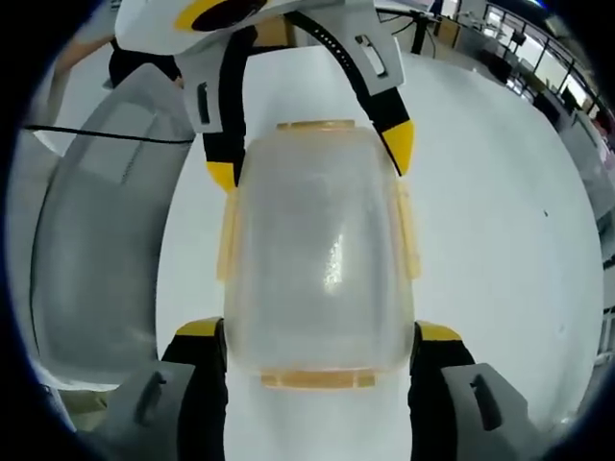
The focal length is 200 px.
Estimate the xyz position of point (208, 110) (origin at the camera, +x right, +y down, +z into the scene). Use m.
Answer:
(-0.064, -0.073, 0.093)

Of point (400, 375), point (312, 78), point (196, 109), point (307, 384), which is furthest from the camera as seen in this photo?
point (312, 78)

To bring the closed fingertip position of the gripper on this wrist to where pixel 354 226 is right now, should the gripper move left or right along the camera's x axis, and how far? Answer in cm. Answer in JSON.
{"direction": "right", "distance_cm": 2.1}

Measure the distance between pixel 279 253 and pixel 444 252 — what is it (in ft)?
0.529

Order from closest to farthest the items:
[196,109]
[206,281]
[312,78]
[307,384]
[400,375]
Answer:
[196,109], [307,384], [400,375], [206,281], [312,78]

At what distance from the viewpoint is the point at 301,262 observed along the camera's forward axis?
0.160 metres

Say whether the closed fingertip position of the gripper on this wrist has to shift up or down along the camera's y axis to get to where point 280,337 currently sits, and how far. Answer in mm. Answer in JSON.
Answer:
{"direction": "down", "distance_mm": 22}

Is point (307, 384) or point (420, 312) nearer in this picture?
point (307, 384)

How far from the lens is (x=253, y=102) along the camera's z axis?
0.277 m

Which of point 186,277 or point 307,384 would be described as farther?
point 186,277

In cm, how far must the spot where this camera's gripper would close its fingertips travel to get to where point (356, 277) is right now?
3.9

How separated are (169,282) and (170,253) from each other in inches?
1.42

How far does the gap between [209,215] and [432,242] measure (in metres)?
0.243

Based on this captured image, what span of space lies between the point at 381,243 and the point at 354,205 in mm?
39

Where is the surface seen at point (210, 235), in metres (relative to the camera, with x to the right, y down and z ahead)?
(-0.113, 0.003, 0.201)

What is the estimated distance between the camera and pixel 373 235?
0.160 meters

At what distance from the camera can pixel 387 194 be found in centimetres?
16.3

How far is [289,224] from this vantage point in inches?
6.61

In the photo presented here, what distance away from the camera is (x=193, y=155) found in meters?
0.248

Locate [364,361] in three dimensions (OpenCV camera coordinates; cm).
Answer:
(3.5, 9.0, 11.9)

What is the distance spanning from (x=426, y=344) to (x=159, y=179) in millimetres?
338

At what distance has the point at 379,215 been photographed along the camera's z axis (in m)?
0.163

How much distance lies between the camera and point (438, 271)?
0.171 m

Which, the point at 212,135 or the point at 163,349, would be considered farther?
the point at 163,349

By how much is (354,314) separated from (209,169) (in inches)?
5.87

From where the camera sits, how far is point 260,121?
25.5 centimetres

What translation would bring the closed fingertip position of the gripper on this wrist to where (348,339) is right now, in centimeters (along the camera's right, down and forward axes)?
(1.3, 2.1, 0.4)
